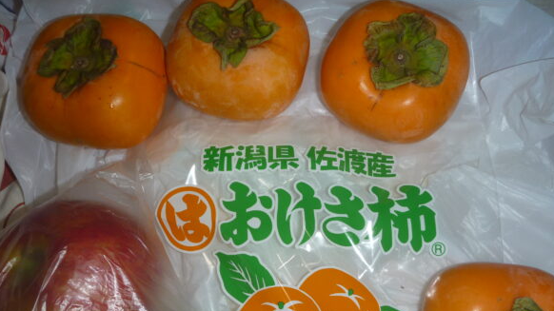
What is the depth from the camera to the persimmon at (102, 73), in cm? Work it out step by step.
Edges: (18, 81), (167, 81)
Physical size across the line of sight: about 8.2 cm
Size in the image = 167 - 18 = 149 px
Focal length: about 500 px
Depth = focal length * physical size / size in the image = 500 * 8.2 / 149 = 27.5 cm
